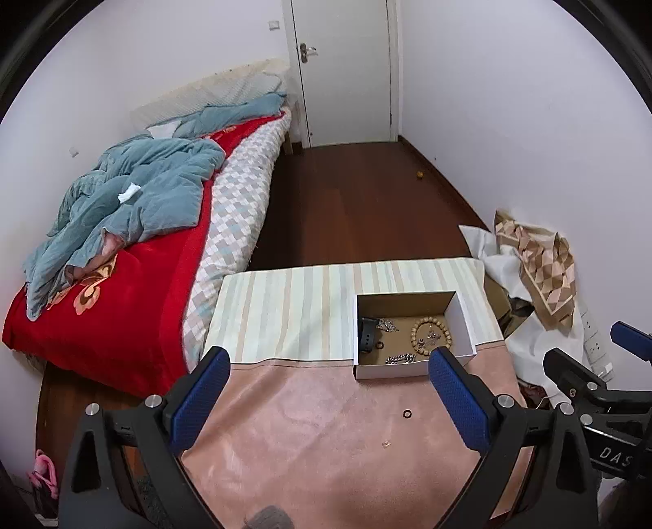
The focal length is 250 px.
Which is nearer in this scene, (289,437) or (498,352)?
(289,437)

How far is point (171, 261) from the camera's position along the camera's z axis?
0.505 meters

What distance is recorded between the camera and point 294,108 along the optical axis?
1.832 metres

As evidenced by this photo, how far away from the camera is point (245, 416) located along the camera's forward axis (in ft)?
1.106

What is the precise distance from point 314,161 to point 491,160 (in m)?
1.401

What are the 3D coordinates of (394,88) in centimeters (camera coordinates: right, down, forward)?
(60.7, -170.4, 174.0)

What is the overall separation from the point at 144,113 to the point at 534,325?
305.6cm

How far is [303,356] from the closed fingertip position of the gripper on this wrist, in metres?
0.294

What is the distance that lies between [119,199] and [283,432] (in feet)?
2.852

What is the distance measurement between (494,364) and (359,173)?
1659 millimetres

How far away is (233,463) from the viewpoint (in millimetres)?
286

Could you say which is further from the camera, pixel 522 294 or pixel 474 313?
pixel 522 294

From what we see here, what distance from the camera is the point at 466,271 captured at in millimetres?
495

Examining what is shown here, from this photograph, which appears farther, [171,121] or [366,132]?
[366,132]

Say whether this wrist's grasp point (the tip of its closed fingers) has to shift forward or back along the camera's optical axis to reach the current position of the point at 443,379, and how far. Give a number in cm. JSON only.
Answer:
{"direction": "back", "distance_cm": 3.6}

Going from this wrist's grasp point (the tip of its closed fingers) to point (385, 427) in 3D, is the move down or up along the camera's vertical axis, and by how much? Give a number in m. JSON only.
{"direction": "down", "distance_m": 0.192}

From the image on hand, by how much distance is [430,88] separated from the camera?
126.8 centimetres

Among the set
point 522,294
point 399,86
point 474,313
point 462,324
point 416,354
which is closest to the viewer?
point 462,324

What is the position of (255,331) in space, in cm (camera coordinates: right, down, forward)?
(-13.5, 10.2, 44.6)

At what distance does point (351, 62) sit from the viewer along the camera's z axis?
1.539m

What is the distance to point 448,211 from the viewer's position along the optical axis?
4.501ft

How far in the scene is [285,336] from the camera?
1.393 feet

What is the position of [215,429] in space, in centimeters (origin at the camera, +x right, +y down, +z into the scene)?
(-18.0, 24.6, 31.7)

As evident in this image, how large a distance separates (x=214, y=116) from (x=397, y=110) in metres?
1.622

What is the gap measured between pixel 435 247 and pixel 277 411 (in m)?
1.105

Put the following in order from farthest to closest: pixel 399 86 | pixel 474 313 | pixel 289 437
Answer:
pixel 399 86 → pixel 474 313 → pixel 289 437

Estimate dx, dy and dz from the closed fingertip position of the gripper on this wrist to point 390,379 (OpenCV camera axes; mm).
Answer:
(100, 130, 237)
